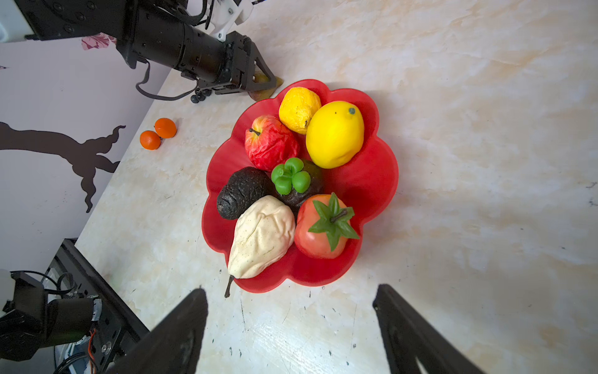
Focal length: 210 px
[request] the fingertips are the origin. camera axes are x right, y down, z forward. where is the green calyx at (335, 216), in millimeters?
[reply] (39, -20, 95)
[request] From the gripper's fingertips, what is the position of the avocado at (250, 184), in millimeters? Axes: x right, y down, z forward.
[reply] (-52, -45, 165)
